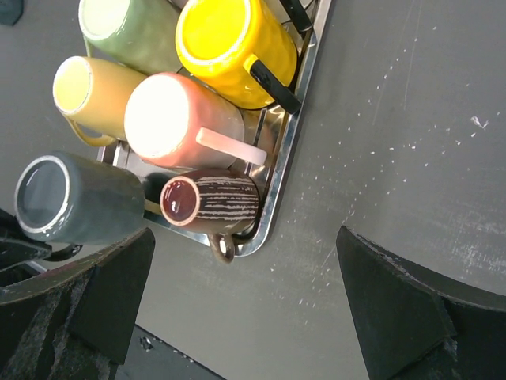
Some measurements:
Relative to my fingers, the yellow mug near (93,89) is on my left.
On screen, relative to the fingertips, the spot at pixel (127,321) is lower.
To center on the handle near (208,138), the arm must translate left.
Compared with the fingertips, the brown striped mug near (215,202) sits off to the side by 0.03 meters left.
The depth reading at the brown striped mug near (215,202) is 0.26 meters.
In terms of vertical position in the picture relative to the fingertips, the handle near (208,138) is further up.
